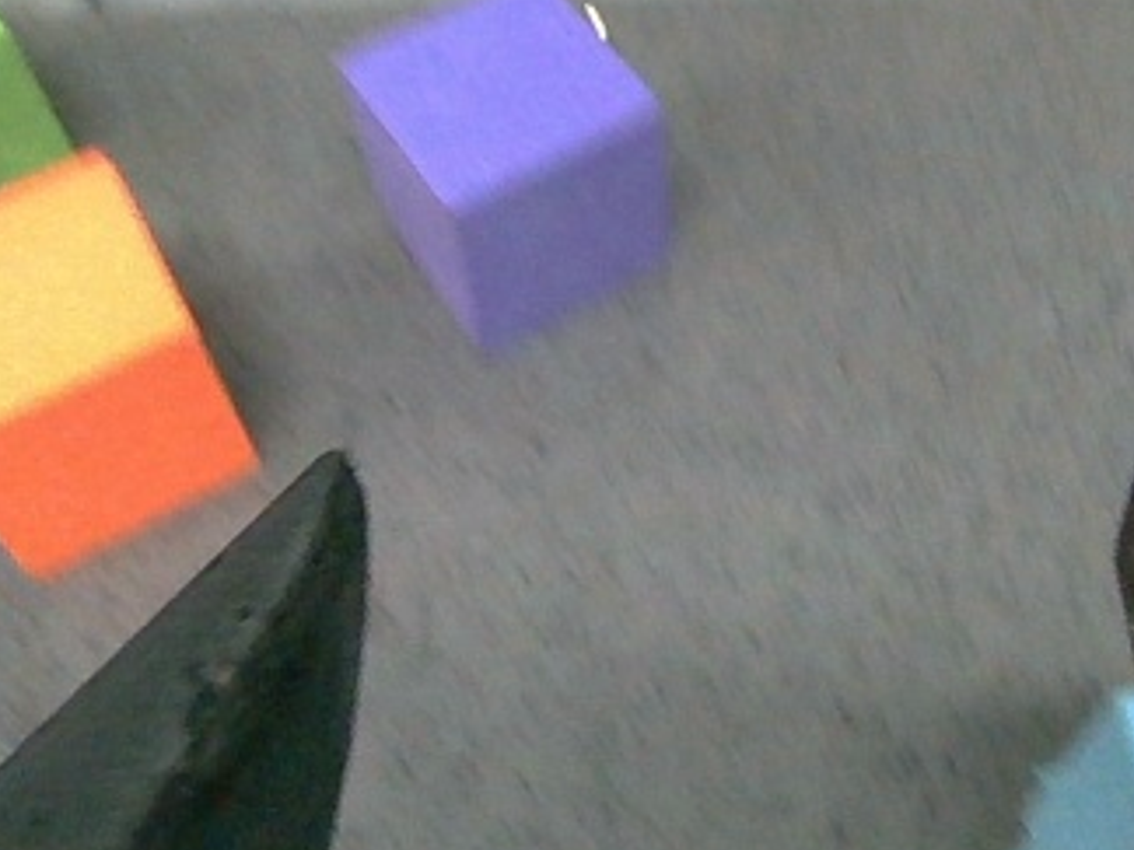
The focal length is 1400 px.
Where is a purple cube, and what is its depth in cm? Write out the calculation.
Location: (512, 138)
Edges: (443, 7), (596, 298)
Apparent size = √((596 - 443)² + (298 - 7)²) = 329 px
Actual size ≈ 8.6 cm
Depth = focal length × actual size / apparent size = 1400 × 8.6 / 329 = 36.6 cm
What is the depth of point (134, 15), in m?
0.46
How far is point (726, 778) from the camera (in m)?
0.30
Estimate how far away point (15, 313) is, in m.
0.31
